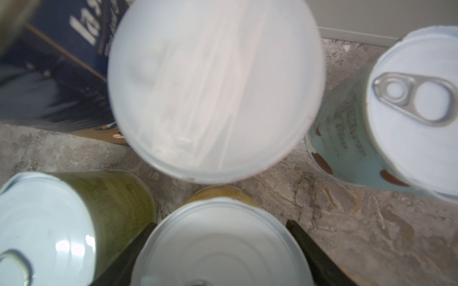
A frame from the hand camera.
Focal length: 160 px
<question>Compute the x-y correction (end-effector frame, no approach) needed to point the gripper at the white-lidded can at (217, 67). Give it in meters. Return JSON. Count right and up as positive.</question>
<answer>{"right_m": 0.001, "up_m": 0.084}</answer>
